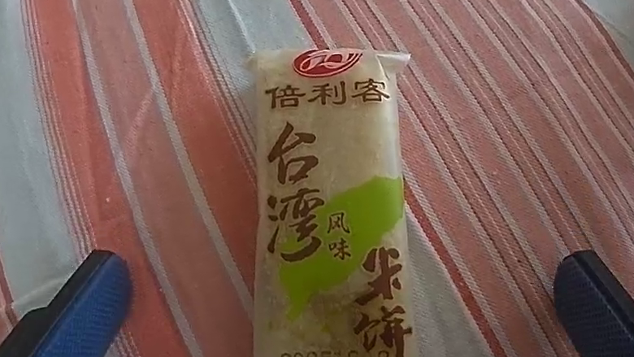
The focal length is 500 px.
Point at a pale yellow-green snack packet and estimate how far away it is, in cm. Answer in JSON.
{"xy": [335, 346], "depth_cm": 9.2}
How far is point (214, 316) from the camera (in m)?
0.11
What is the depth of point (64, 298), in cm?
8.5
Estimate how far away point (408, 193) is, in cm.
12.1
